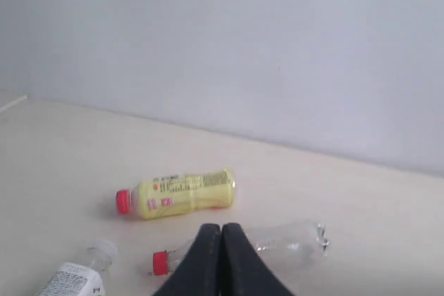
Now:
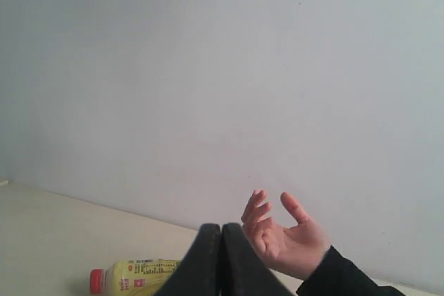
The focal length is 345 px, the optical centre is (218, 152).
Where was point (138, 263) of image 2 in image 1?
[162, 181]
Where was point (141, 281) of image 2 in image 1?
[168, 200]
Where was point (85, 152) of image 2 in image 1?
[92, 61]
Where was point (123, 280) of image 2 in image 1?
[149, 200]
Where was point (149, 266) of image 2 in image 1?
[174, 183]
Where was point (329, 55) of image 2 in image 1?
out of view
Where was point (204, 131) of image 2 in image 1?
[221, 21]
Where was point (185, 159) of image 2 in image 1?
[201, 59]
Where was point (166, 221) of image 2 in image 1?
[191, 129]
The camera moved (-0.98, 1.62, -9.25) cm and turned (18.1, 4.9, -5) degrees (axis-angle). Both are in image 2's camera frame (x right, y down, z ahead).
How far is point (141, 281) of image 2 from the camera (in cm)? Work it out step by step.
Match in image 1: (168, 200)
Lens distortion: small
Without the rotation = (168, 200) rotated by (-18.1, -4.9, 5) degrees = (121, 316)
Shift in y = 316 - 281 = 35 px
Pixels from centre = 316 - 152 = 164 px
Depth = (focal length · move down - pixels from centre · move ahead) / shift = (345 · 1.62 - 164 · (-9.25)) / 35 = (558.9 - (-1517)) / 35 = 2075.9 / 35 = 59.3 cm
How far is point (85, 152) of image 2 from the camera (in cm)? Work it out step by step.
Match in image 1: (92, 61)
Lens distortion: small
Without the rotation = (92, 61) rotated by (-18.1, -4.9, 5) degrees = (66, 159)
Shift in x = 66 - 85 = -19 px
Pixels from centre = 66 - 218 = -152 px
Depth = (focal length · move right - pixels from centre · move ahead) / shift = (345 · (-0.98) - (-152) · (-9.25)) / (-19) = (-338.1 - 1406) / (-19) = -1744.1 / (-19) = 91.8 cm
